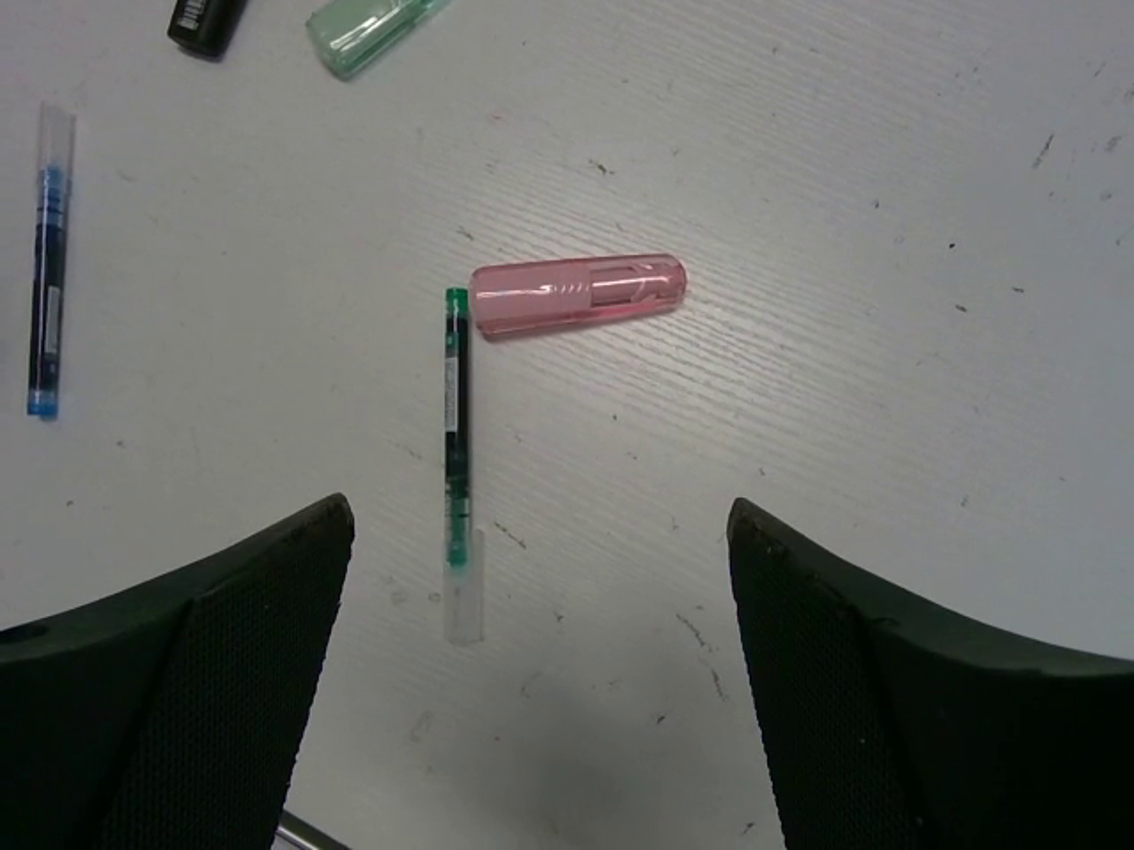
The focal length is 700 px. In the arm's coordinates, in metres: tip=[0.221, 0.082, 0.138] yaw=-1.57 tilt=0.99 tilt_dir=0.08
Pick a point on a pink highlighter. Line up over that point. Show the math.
Pink highlighter: pixel (525, 296)
Spot straight below the gripper: (590, 508)
Offset right in the image ≈ -0.026 m
Offset up in the image ≈ 0.083 m
Image right, in the arm's axes = (cos(yaw), sin(yaw)) = (cos(-1.57), sin(-1.57)) = (0.001, -1.000)
Image up, in the arm's axes = (-sin(yaw), cos(yaw)) = (1.000, 0.001)
Move = offset right * image right + offset up * image up = -0.026 * (0.001, -1.000) + 0.083 * (1.000, 0.001) = (0.083, 0.026) m
Goal = tip + move = (0.221, 0.082) + (0.083, 0.026) = (0.304, 0.108) m
Distance to move = sqrt(0.083^2 + 0.026^2) = 0.087 m
Already lined up (within 0.02 m)? 0.087 >= 0.02, so no
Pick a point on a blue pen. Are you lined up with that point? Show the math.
Blue pen: pixel (57, 124)
Spot straight below the gripper: (590, 508)
Offset right in the image ≈ -0.248 m
Offset up in the image ≈ 0.173 m
Image right, in the arm's axes = (cos(yaw), sin(yaw)) = (cos(-1.57), sin(-1.57)) = (0.001, -1.000)
Image up, in the arm's axes = (-sin(yaw), cos(yaw)) = (1.000, 0.001)
Move = offset right * image right + offset up * image up = -0.248 * (0.001, -1.000) + 0.173 * (1.000, 0.001) = (0.173, 0.248) m
Goal = tip + move = (0.221, 0.082) + (0.173, 0.248) = (0.394, 0.330) m
Distance to move = sqrt(0.173^2 + 0.248^2) = 0.302 m
Lined up (within 0.02 m)? 0.302 >= 0.02, so no
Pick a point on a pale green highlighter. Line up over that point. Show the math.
Pale green highlighter: pixel (351, 34)
Spot straight below the gripper: (590, 508)
Offset right in the image ≈ -0.103 m
Offset up in the image ≈ 0.200 m
Image right, in the arm's axes = (cos(yaw), sin(yaw)) = (cos(-1.57), sin(-1.57)) = (0.001, -1.000)
Image up, in the arm's axes = (-sin(yaw), cos(yaw)) = (1.000, 0.001)
Move = offset right * image right + offset up * image up = -0.103 * (0.001, -1.000) + 0.200 * (1.000, 0.001) = (0.200, 0.103) m
Goal = tip + move = (0.221, 0.082) + (0.200, 0.103) = (0.421, 0.185) m
Distance to move = sqrt(0.200^2 + 0.103^2) = 0.225 m
Already lined up (within 0.02 m)? 0.225 >= 0.02, so no
